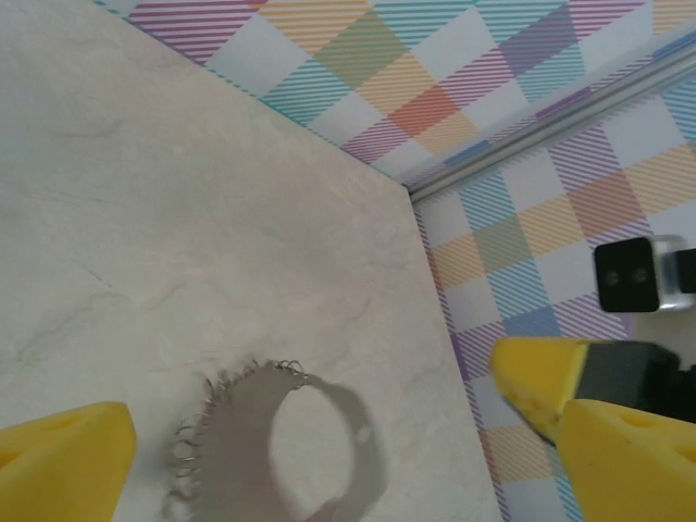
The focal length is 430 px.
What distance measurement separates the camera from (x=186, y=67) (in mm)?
436

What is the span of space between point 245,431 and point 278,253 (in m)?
0.181

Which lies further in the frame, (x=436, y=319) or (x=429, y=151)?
(x=429, y=151)

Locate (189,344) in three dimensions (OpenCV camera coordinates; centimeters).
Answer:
(-11.5, 6.2, 32.3)

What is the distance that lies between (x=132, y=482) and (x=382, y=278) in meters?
0.419

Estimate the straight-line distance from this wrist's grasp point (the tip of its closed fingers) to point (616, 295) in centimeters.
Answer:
21.1

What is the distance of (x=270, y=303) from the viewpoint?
411 millimetres

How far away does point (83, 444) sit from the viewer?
77mm

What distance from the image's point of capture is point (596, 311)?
2.246ft

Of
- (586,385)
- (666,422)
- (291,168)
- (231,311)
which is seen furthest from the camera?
(291,168)

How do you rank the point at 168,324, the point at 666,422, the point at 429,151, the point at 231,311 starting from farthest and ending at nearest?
the point at 429,151 > the point at 231,311 > the point at 168,324 > the point at 666,422

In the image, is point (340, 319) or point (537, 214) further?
point (537, 214)

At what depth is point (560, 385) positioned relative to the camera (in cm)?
18.4

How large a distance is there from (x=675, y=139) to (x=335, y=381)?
64.5 cm

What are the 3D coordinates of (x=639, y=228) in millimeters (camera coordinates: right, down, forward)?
(470, -53, 666)

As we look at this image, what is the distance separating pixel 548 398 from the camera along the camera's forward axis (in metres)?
0.184

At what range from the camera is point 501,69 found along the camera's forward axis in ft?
1.972

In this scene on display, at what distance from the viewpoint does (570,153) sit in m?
0.740

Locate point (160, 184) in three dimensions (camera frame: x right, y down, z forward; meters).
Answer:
(-0.152, -0.065, 0.356)

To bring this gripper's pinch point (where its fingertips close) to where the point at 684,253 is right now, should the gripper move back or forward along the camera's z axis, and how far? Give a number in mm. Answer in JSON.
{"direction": "forward", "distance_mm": 118}

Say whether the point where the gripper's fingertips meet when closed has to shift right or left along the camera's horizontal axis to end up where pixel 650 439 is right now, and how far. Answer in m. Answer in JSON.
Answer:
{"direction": "right", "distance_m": 0.051}

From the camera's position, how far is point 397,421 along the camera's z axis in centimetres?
51.4

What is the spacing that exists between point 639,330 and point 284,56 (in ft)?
1.463

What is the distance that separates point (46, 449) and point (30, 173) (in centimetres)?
27.1

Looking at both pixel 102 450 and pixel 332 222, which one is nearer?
pixel 102 450

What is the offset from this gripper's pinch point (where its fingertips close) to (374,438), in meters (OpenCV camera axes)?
(0.035, 0.157, 0.372)

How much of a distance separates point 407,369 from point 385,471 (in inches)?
5.96
